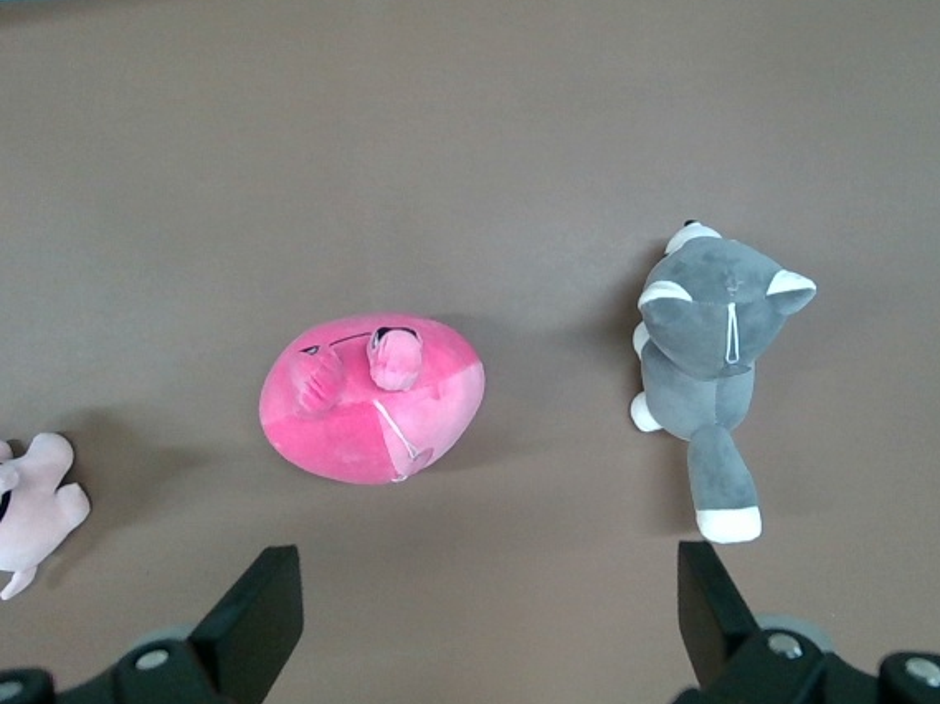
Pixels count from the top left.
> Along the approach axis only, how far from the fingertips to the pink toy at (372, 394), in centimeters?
~31.6 cm
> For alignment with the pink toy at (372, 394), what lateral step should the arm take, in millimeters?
left 107 mm
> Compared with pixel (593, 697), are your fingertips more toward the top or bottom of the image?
top
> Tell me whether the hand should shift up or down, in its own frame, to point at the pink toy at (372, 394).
down
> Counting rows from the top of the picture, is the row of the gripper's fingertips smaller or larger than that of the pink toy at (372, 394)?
larger
